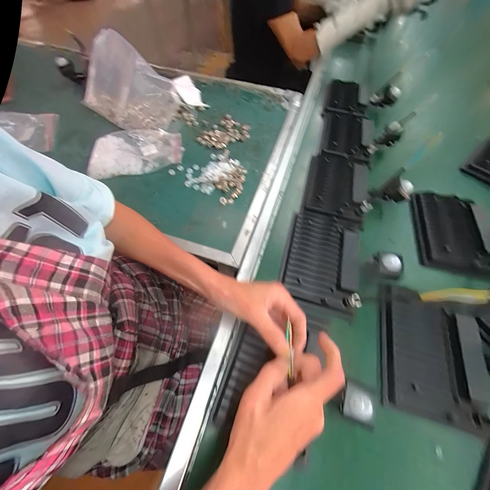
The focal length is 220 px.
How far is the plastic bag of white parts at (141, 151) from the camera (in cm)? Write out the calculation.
Edge pixels: (89, 159), (183, 148)
Physical size ≈ 21.2 cm
Apparent size = √((183 − 89)² + (159 − 148)²) = 95 px
Distance = focal length × physical size / apparent size = 220 × 21.2 / 95 = 49.1 cm
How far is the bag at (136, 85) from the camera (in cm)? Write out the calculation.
Edge pixels: (89, 57), (176, 112)
Physical size ≈ 25.5 cm
Apparent size = √((176 − 89)² + (112 − 57)²) = 103 px
Distance = focal length × physical size / apparent size = 220 × 25.5 / 103 = 54.5 cm
